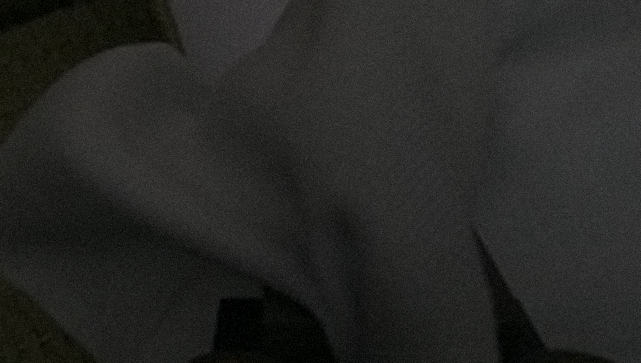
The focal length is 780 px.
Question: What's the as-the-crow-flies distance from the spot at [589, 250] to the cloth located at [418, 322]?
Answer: Around 77mm.

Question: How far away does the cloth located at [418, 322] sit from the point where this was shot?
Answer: Around 73mm.

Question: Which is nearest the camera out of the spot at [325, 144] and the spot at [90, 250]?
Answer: The spot at [325, 144].

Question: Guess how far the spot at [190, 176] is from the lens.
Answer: Around 98mm.

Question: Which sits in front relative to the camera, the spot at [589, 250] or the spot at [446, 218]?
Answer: The spot at [446, 218].

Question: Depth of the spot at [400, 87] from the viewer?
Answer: Around 86mm.

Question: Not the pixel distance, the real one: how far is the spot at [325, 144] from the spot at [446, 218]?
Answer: Around 15mm.

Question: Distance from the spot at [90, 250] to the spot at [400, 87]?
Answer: Around 73mm.

